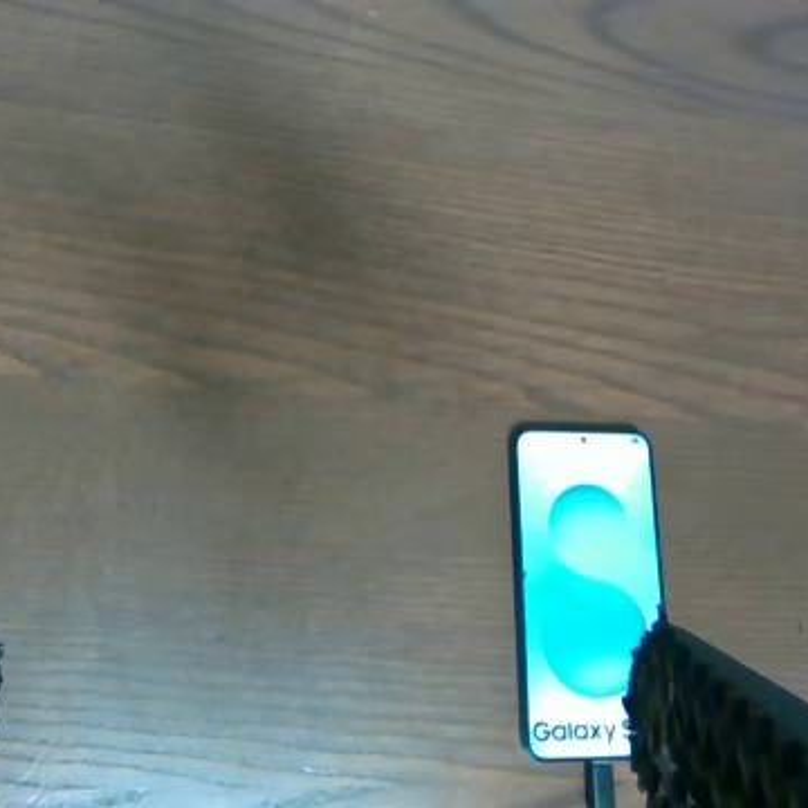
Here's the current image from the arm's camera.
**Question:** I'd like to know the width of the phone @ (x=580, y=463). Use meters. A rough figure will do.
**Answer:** 0.07 m

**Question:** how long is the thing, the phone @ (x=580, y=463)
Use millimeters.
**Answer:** 158 mm

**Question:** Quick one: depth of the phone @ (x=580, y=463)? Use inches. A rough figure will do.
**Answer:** 14 in

